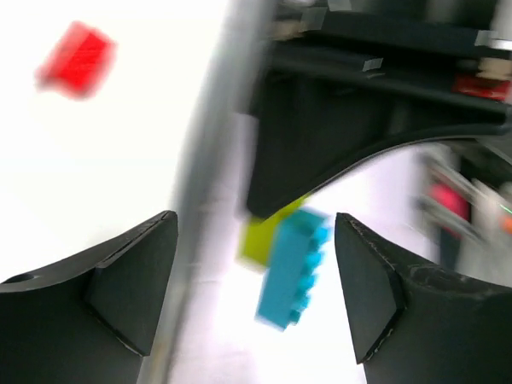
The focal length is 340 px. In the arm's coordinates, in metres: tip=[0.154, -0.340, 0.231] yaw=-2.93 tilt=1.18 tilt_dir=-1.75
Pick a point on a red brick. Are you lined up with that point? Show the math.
Red brick: pixel (77, 55)
Where the gripper would land if lowered straight down: (107, 224)
Error right in the picture ≈ -0.041 m
Error up in the picture ≈ 0.142 m
Picture right, in the arm's axes = (cos(yaw), sin(yaw)) = (cos(-2.93), sin(-2.93)) = (-0.978, -0.210)
Picture up, in the arm's axes = (-sin(yaw), cos(yaw)) = (0.210, -0.978)
Move = error right × picture right + error up × picture up = -0.041 × (-0.978, -0.210) + 0.142 × (0.210, -0.978) = (0.070, -0.130) m
New position = tip + move = (0.154, -0.340) + (0.070, -0.130) = (0.224, -0.470) m
Distance to move = √(0.070² + (-0.130)²) = 0.148 m
Lined up (within 0.02 m)? 0.148 ≥ 0.02, so no
